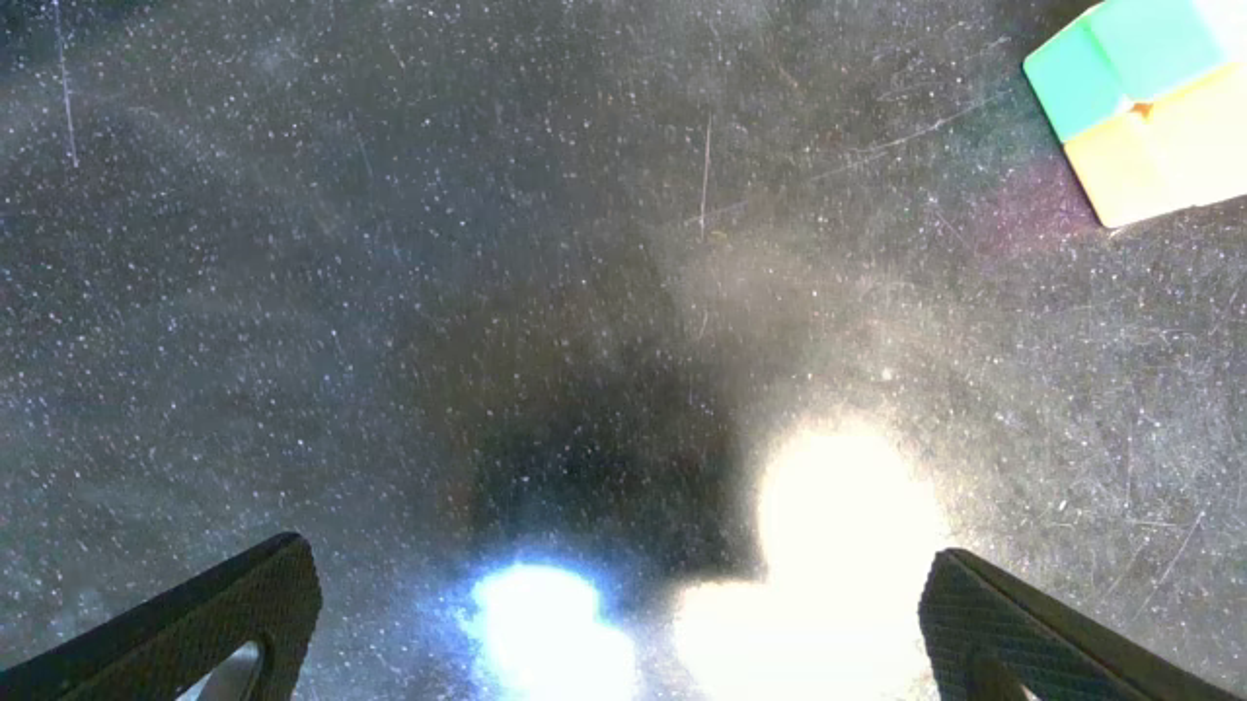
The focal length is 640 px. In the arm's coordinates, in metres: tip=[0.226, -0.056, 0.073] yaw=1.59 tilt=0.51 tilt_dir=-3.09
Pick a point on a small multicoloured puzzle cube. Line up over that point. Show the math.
Small multicoloured puzzle cube: at (1136, 76)
Going straight down, the gripper lands at: (628, 477)
Gap right in the image ≈ 0.110 m
Gap up in the image ≈ 0.095 m
Image right, in the arm's axes = (cos(yaw), sin(yaw)) = (cos(1.59), sin(1.59)) = (-0.019, 1.000)
Image up, in the arm's axes = (-sin(yaw), cos(yaw)) = (-1.000, -0.019)
Move = gap right × image right + gap up × image up = 0.110 × (-0.019, 1.000) + 0.095 × (-1.000, -0.019) = (-0.097, 0.108) m
New position = tip + move = (0.226, -0.056) + (-0.097, 0.108) = (0.129, 0.052) m
Length of the move = √((-0.097)² + 0.108²) = 0.145 m
Lined up before moving (within 0.02 m)? 0.145 ≥ 0.02, so no
